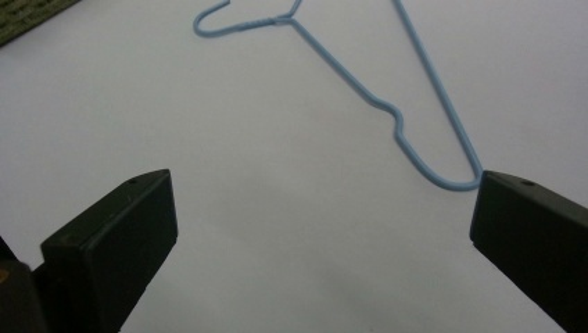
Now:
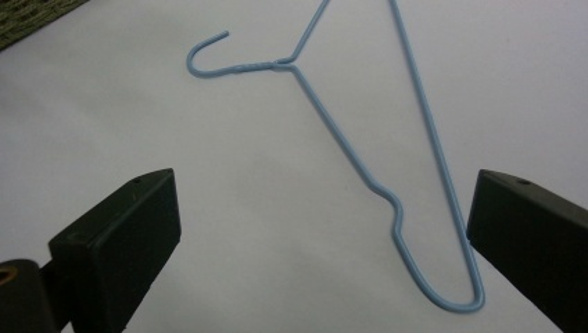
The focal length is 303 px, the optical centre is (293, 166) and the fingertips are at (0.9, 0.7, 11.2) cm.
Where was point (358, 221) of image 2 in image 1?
[362, 130]
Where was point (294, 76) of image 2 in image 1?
[293, 28]
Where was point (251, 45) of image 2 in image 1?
[252, 7]
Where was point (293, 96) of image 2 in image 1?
[294, 42]
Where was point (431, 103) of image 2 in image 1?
[421, 34]
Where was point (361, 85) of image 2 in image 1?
[355, 27]
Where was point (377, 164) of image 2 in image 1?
[376, 85]
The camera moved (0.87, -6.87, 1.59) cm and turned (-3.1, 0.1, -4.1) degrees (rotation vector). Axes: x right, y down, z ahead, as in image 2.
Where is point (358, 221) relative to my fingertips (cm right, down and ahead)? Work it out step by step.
Same point in image 1: (362, 130)
Lens distortion: small
Corrected for the turn = (362, 130) rotated by (3.1, -0.1, 4.1) degrees = (365, 118)
Shift in y = 118 - 221 = -103 px
Pixels from centre = 118 - 166 = -48 px
Depth = (focal length * move down - pixels from centre * move ahead) / shift = (303 * (-6.87) - (-48) * 1.59) / (-103) = (-2081.61 - (-76.32)) / (-103) = -2005.29 / (-103) = 19.5 cm
Right of the camera = (x - centre x) * depth / focal length = (358 - 293) * 19.5 / 303 = 4.2 cm
Down from the camera = (y - centre y) * depth / focal length = (221 - 166) * 19.5 / 303 = 3.5 cm
From the fingertips = (right, down, depth) - fingertips = (4.2, 3.5, 19.5) - (0.9, 0.7, 11.2) = (3.3, 2.8, 8.3) cm
Would the fingertips close on that exact spot? no
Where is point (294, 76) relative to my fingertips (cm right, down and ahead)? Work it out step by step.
Same point in image 1: (293, 28)
Lens distortion: small
Corrected for the turn = (293, 28) rotated by (3.1, -0.1, 4.1) degrees = (303, 8)
Shift in y = 8 - 76 = -68 px
Pixels from centre = 8 - 166 = -158 px
Depth = (focal length * move down - pixels from centre * move ahead) / shift = (303 * (-6.87) - (-158) * 1.59) / (-68) = (-2081.61 - (-251.22)) / (-68) = -1830.39 / (-68) = 26.9 cm
Right of the camera = (x - centre x) * depth / focal length = (294 - 293) * 26.9 / 303 = 0.1 cm
Down from the camera = (y - centre y) * depth / focal length = (76 - 166) * 26.9 / 303 = -8.0 cm
From the fingertips = (right, down, depth) - fingertips = (0.1, -8.0, 26.9) - (0.9, 0.7, 11.2) = (-0.8, -8.7, 15.7) cm
Would the fingertips close on that exact spot? no
